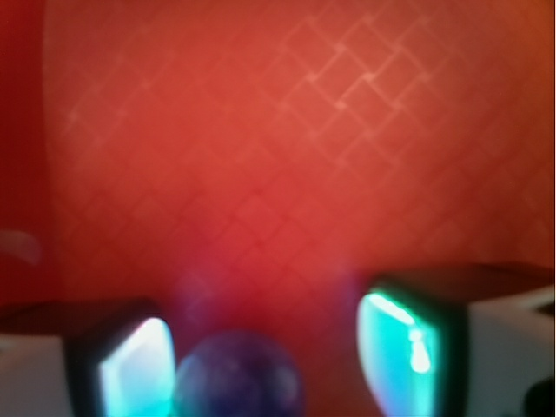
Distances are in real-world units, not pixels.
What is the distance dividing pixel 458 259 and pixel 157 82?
0.081m

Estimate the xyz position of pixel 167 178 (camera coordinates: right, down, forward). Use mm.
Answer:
(-23, -8, 66)

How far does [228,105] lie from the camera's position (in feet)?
0.209

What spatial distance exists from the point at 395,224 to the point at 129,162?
0.064m

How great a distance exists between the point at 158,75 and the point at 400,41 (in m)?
0.055

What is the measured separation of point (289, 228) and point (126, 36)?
0.058 meters

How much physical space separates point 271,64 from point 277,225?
0.118 feet

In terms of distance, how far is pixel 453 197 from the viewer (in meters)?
0.064

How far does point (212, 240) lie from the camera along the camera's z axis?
6.7 cm

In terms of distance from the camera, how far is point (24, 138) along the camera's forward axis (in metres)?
0.063

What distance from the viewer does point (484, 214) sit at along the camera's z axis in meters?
0.064

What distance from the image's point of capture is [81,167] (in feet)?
0.220

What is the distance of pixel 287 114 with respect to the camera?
0.209ft

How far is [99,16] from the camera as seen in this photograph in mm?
62

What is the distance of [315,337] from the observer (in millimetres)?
67

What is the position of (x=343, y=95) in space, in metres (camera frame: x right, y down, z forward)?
(0.018, -0.026, 0.063)

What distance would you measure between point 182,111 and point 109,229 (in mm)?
33

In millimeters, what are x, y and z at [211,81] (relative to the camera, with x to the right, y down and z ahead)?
(-12, -29, 63)
